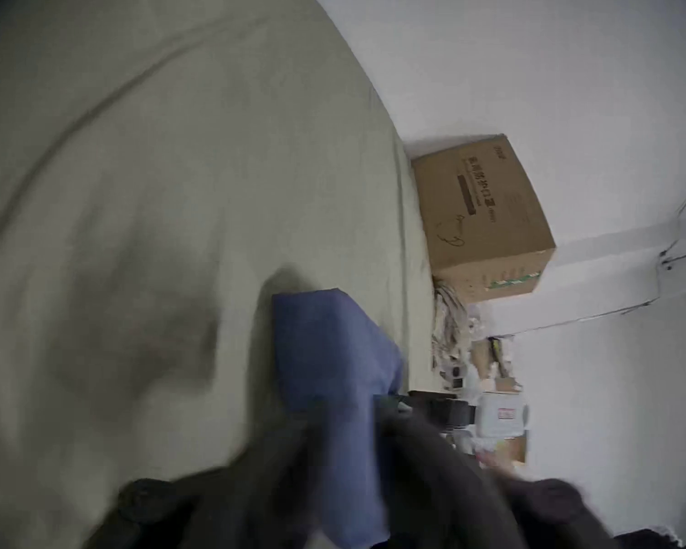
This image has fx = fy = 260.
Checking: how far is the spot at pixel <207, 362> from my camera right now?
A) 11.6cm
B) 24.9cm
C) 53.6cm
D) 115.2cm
A)
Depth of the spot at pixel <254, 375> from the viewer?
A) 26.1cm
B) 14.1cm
B)
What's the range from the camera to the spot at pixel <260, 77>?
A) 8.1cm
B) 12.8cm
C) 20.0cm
C)
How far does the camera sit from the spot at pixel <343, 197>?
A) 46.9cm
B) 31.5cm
B)
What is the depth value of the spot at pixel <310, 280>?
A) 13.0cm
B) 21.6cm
B)
